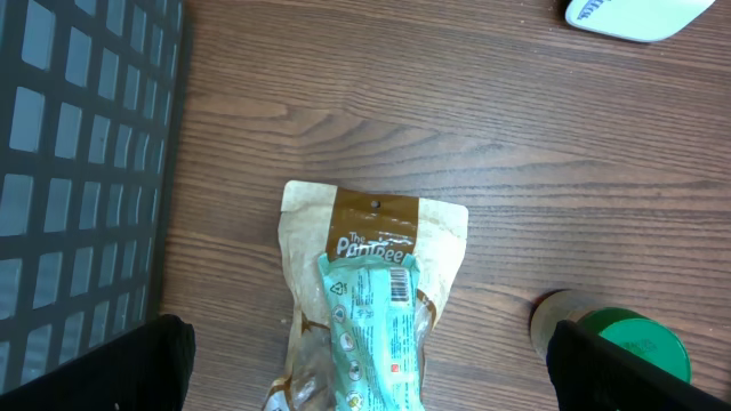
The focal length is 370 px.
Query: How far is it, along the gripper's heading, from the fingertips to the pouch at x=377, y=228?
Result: 18.4 cm or so.
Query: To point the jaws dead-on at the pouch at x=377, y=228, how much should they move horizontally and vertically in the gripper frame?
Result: You'd move 0.9 cm to the right and 7.2 cm down.
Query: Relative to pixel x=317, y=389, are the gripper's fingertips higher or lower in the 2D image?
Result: In the 2D image, the gripper's fingertips appear higher than pixel x=317, y=389.
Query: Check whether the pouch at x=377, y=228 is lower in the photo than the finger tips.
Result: No.
